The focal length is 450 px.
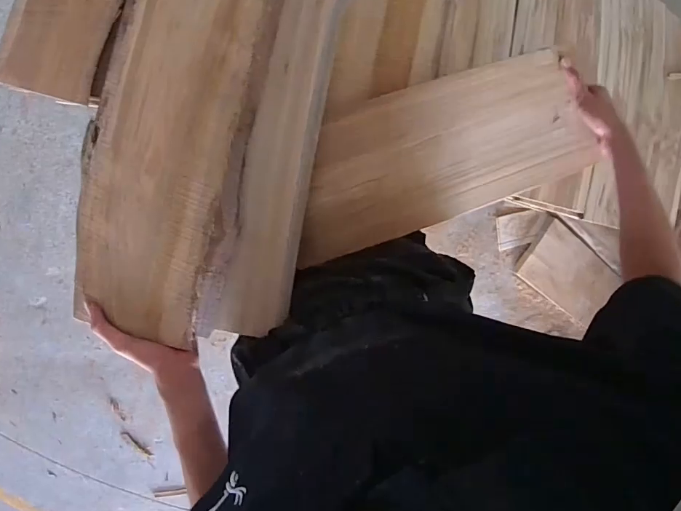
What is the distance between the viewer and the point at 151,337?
47.6 cm

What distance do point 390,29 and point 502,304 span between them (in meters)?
1.230

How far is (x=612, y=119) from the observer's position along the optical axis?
0.479m

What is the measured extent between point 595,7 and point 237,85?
25.44 inches

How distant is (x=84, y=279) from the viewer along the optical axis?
0.458 metres

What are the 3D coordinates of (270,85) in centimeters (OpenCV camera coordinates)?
(-8.4, -20.0, 49.9)

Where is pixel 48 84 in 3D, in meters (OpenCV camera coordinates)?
(-0.349, -0.189, 0.418)

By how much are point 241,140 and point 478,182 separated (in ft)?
1.016

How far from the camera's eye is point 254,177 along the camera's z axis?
520mm

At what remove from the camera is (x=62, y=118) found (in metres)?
1.215

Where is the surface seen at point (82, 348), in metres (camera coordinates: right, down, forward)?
(-0.937, 0.378, 1.432)

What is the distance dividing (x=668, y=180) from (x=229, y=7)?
864mm

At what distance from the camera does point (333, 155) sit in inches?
21.29

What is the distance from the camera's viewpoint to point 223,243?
0.513 metres

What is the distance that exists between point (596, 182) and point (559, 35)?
25.8 cm

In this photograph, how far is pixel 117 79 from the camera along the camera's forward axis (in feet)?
1.356

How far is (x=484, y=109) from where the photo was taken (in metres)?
0.546

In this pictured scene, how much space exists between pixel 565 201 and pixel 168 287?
62.2 centimetres
